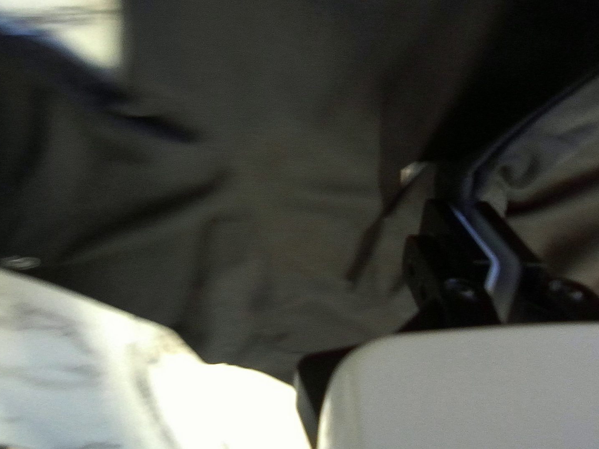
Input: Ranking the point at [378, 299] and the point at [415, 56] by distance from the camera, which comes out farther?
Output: the point at [378, 299]
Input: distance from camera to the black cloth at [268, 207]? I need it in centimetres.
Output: 25.8 cm
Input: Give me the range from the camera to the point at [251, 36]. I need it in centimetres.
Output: 21.1 cm
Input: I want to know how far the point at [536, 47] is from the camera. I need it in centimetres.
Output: 20.6 cm
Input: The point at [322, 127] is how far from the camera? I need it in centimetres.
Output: 23.1 cm
